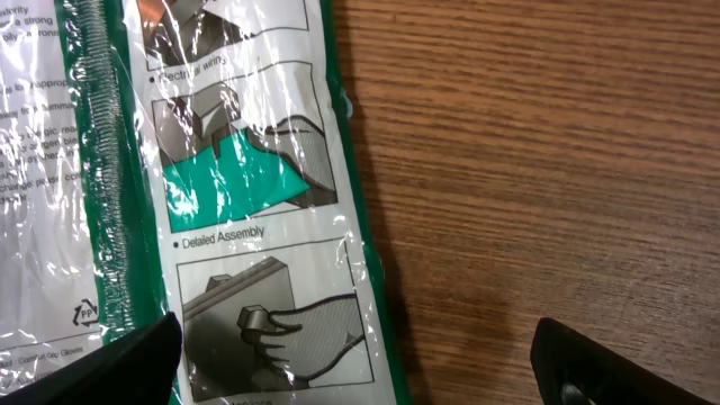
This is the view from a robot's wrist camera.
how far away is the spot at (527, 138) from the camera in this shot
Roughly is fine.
Roughly 11 cm from the viewpoint.
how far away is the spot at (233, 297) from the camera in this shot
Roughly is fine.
Roughly 10 cm from the viewpoint.
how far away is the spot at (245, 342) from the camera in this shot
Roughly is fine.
Roughly 10 cm from the viewpoint.
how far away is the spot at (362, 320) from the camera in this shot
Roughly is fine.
Roughly 10 cm from the viewpoint.
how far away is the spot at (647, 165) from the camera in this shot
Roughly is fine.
Roughly 10 cm from the viewpoint.
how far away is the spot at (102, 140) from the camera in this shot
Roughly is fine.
Roughly 11 cm from the viewpoint.
